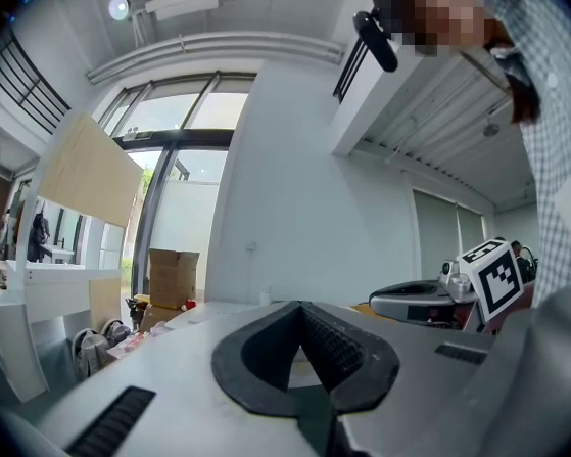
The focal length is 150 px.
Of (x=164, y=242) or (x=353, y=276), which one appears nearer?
(x=353, y=276)

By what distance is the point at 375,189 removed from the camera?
1662 mm

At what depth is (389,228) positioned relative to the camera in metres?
1.580

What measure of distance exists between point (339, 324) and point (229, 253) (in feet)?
4.504

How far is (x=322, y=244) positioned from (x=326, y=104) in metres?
2.071

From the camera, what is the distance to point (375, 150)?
1.657m

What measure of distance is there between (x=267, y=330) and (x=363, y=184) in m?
1.915

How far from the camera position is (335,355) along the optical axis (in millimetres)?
62

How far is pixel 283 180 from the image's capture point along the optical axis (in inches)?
60.16

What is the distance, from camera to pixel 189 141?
1.781 meters

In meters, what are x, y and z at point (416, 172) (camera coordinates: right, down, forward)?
(1.877, -0.824, 1.723)

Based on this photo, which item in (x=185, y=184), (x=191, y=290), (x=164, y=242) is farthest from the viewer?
(x=185, y=184)

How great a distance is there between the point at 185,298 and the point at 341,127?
2.194 m

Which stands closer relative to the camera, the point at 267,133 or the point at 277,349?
the point at 277,349

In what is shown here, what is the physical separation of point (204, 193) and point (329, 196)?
145.8 cm

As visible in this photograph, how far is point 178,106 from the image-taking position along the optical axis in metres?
2.053

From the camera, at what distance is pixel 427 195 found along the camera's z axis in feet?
6.683

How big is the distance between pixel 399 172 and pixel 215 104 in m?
3.182

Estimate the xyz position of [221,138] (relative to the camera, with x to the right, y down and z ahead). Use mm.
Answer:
(-867, -1192, 1816)

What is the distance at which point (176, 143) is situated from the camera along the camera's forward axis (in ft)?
5.779

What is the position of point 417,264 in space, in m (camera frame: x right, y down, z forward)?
(1.627, 0.448, 1.511)

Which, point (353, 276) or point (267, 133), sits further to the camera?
point (267, 133)

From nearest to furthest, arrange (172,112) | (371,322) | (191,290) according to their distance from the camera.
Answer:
(371,322) → (191,290) → (172,112)
